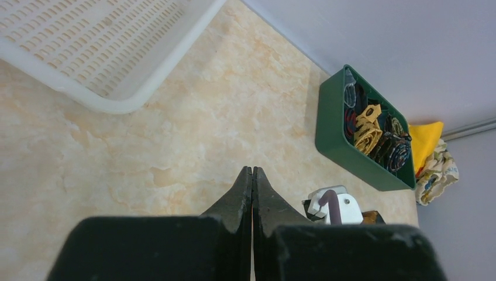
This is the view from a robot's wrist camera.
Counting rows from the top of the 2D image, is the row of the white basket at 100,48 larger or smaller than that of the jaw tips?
Smaller
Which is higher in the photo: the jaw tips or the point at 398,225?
The jaw tips
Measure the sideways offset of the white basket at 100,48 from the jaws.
Left 215 mm
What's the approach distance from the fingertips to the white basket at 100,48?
246 mm
